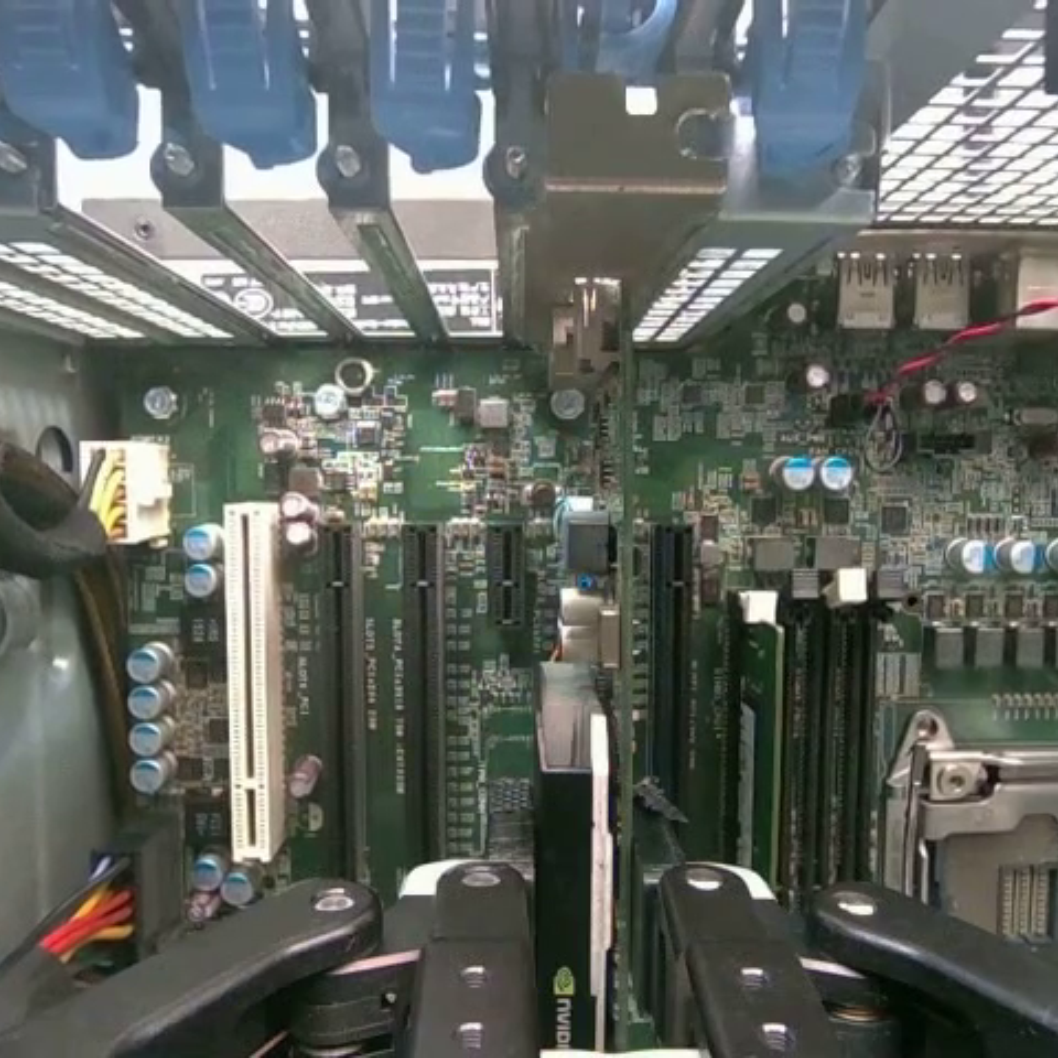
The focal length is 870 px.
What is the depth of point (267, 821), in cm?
20.7
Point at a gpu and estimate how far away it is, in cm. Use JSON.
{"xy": [569, 849], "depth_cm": 12.1}
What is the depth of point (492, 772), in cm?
22.1
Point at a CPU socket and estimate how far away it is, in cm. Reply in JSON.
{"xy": [1023, 838], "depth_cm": 22.3}
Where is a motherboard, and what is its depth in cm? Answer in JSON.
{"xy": [384, 441], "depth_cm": 21.5}
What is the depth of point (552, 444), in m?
0.216
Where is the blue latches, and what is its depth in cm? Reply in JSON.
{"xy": [252, 67], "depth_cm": 9.0}
